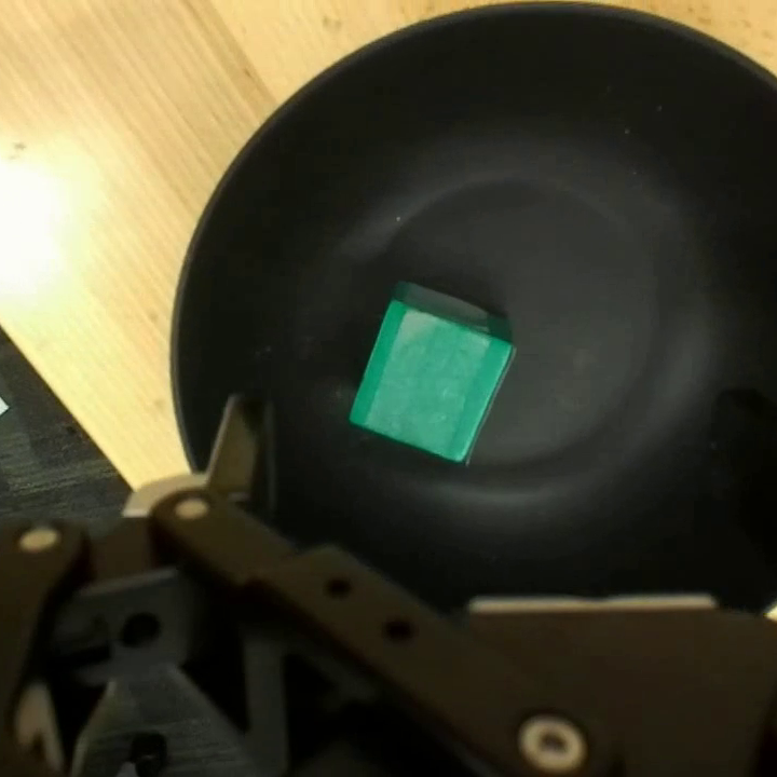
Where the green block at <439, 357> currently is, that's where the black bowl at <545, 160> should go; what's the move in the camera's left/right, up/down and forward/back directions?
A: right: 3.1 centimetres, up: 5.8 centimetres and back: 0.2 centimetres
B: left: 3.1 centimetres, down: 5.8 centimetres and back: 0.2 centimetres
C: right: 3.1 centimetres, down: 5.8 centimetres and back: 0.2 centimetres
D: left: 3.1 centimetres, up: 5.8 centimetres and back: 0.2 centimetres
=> B
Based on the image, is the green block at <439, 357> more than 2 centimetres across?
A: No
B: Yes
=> B
